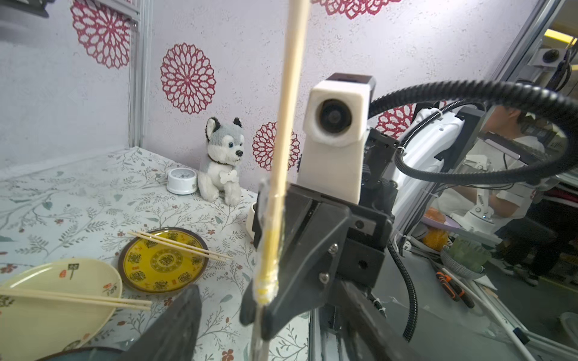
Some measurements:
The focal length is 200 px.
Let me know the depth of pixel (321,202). 5.3 inches
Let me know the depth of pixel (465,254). 25.0 inches
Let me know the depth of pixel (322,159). 5.6 inches
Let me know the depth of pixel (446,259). 25.9 inches
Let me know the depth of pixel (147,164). 26.2 inches
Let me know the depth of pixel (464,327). 18.8 inches
